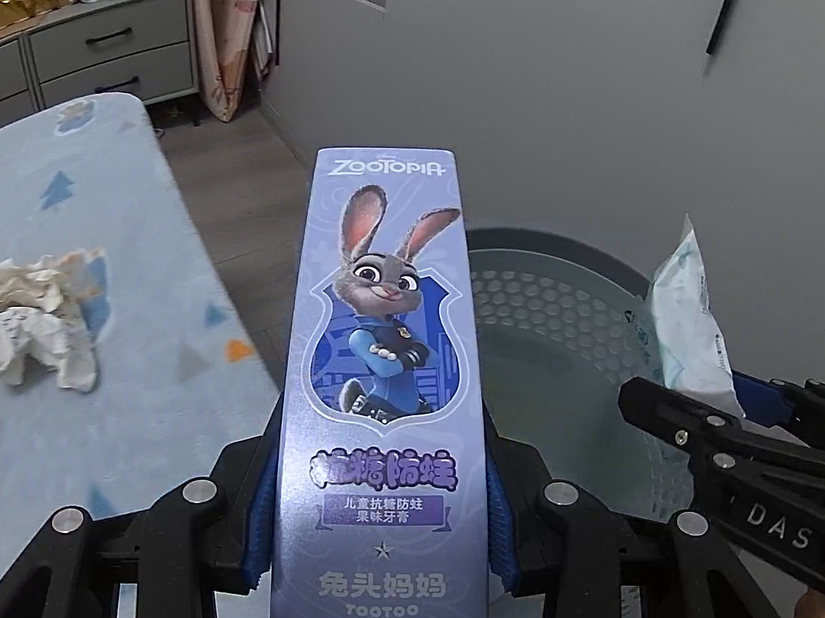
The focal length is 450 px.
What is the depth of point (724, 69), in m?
0.245
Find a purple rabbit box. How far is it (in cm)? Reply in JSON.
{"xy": [378, 579], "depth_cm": 7.5}
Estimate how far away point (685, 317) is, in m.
0.158
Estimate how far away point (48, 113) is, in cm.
40.0
